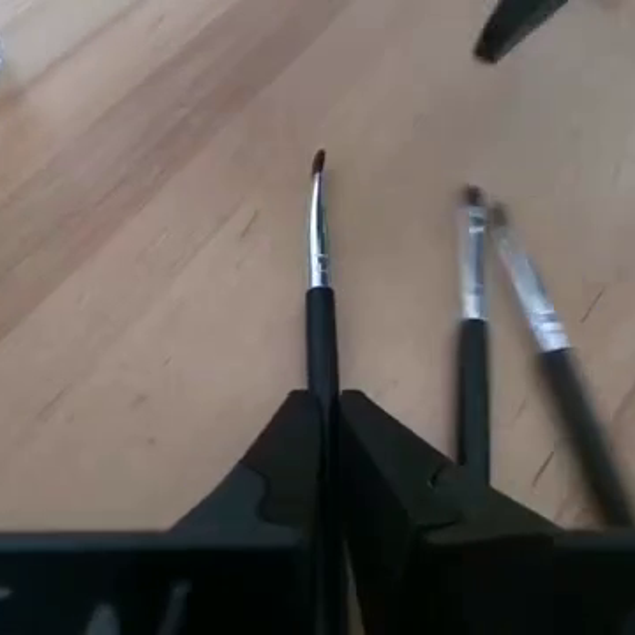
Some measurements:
Determine whether the long dark handle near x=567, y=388 lies to the right or left of the gripper in image coordinates.
Answer:
right
With respect to the long dark handle near x=567, y=388, what is the relative position of the silver ferrule near x=547, y=328 along the camera's left/right, up/down and forward/back axes? Answer in mm.
Answer:
left: 1 / up: 10 / forward: 4
